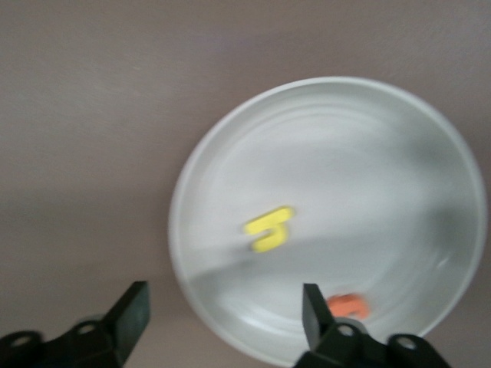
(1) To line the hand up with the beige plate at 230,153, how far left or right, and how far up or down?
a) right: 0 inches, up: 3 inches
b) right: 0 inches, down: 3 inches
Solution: a)
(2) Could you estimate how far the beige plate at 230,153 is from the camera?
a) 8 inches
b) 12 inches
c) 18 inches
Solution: a)
